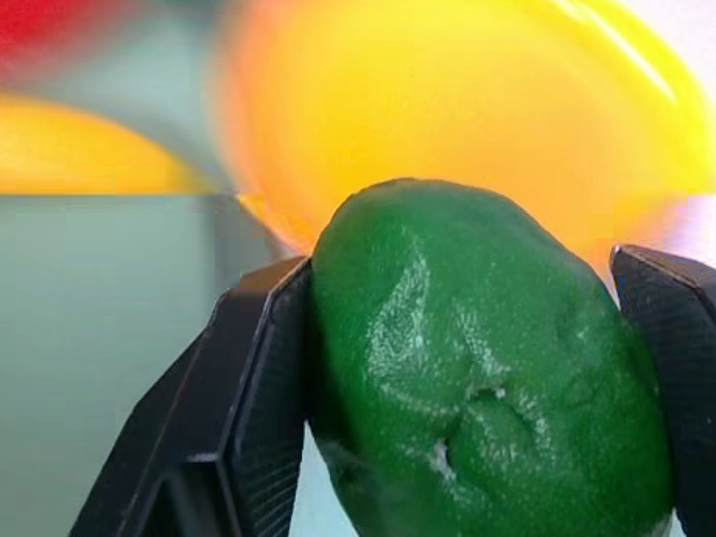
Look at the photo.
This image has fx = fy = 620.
How far away from the viewer does the fruit at pixel (484, 396) sit?
Approximately 70 mm.

So how far away from us is the spot at (422, 240) in this picture?
Approximately 79 mm.

Could you estimate how far the spot at (679, 365) is from the camera?
Approximately 73 mm.

Say the depth of the spot at (579, 458).
Approximately 68 mm.

Estimate the true distance between the spot at (422, 240) and the fruit at pixel (484, 396).
Approximately 21 mm.

The spot at (533, 350) or the spot at (161, 193): which one is nearer the camera?
The spot at (533, 350).

Please report the distance between the lens and the spot at (277, 298).
Approximately 79 mm.

